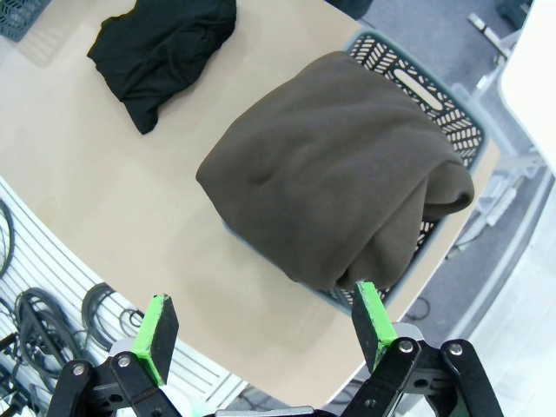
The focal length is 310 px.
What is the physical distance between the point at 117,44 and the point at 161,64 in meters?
0.101

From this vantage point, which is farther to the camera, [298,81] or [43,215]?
[43,215]

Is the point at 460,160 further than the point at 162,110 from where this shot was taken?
No

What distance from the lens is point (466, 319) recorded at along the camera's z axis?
4.646 feet

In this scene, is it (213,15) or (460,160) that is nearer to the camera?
(460,160)

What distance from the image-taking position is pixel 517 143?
1.360 m

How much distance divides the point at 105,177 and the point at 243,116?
0.290 m

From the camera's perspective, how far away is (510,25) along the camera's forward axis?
4.453 ft

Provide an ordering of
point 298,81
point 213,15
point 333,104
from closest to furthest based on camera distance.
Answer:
point 333,104
point 298,81
point 213,15

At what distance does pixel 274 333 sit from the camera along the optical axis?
47.8cm

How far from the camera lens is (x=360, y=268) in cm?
25.1

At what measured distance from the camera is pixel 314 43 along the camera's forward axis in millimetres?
453

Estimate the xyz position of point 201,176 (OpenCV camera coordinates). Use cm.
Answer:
(-7.5, -3.9, 30.1)

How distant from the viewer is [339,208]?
0.238 meters

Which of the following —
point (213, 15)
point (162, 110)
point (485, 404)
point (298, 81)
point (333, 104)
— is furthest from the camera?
point (162, 110)

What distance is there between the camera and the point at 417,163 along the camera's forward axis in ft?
0.749

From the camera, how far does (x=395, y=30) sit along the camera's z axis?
1324 millimetres

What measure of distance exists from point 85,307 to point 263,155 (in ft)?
1.923

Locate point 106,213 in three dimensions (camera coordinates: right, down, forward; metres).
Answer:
(-0.274, -0.006, 0.455)

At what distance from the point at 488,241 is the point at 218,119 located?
5.057 ft

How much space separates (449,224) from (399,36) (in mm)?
1287

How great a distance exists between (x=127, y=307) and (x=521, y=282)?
5.657 ft

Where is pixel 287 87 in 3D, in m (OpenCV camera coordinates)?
(0.009, -0.125, 0.290)
